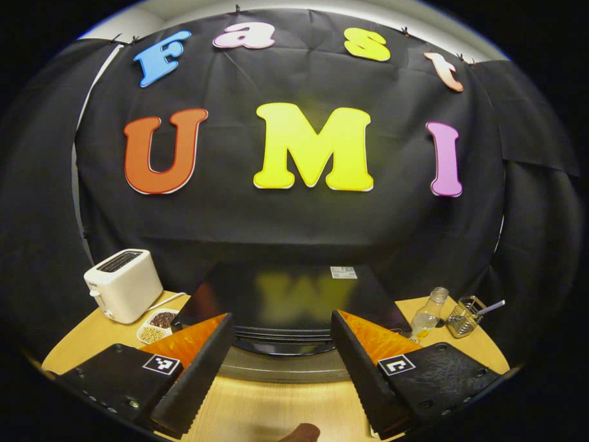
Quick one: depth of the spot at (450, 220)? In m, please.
around 0.553 m
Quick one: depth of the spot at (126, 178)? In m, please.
around 0.475 m
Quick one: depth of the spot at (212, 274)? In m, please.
around 0.332 m
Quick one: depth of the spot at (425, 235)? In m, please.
around 0.564 m
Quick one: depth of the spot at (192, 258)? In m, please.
around 0.548 m
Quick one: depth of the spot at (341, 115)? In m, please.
around 0.507 m
